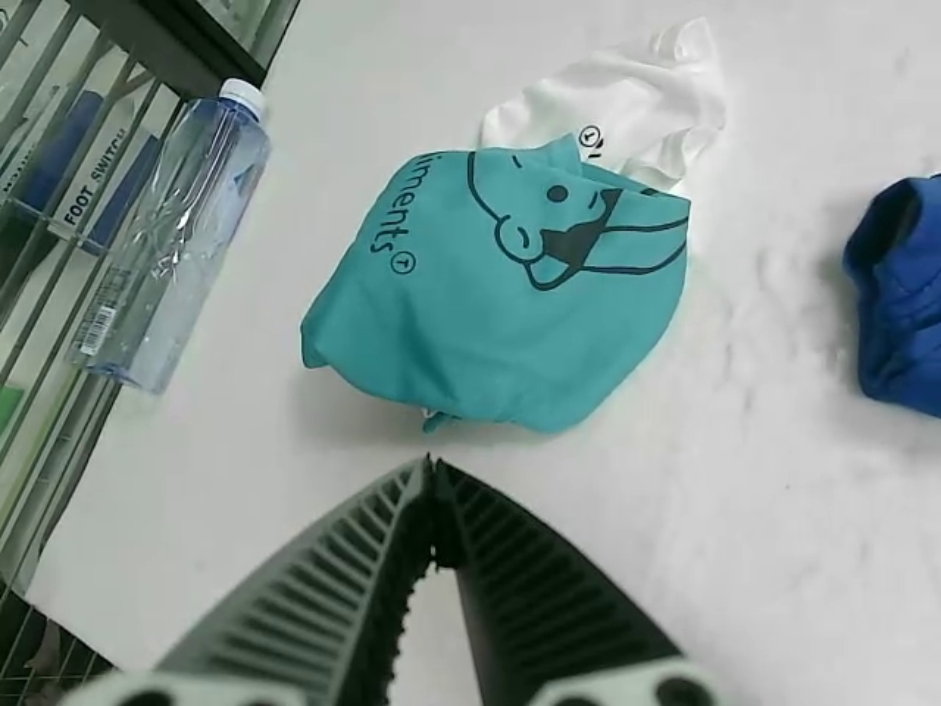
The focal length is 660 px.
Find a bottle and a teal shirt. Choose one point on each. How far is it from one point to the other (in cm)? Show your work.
Bottle: at (138, 322), depth ≈ 44.6 cm
Teal shirt: at (507, 280), depth ≈ 31.1 cm
Gap in the image plane ≈ 24.0 cm
Depth gap = 44.6 - 31.1 = 13.5 cm
Total distance = √(gap in the image plane² + depth gap²) = √(24.0² + 13.5²) = 27.5 cm
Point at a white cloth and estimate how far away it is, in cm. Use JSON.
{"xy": [644, 109], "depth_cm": 35.9}
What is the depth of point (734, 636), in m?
0.255
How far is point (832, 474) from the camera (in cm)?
26.0
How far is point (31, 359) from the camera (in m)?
0.499
